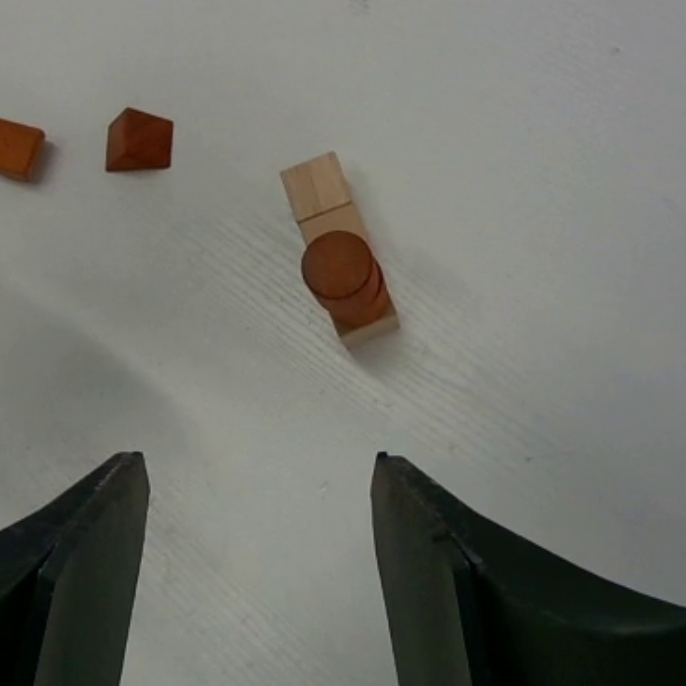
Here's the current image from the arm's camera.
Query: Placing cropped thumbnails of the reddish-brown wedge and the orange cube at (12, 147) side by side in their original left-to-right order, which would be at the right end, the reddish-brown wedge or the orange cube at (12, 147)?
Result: The reddish-brown wedge.
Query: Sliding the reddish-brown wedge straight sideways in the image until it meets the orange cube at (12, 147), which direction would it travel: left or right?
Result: Left.
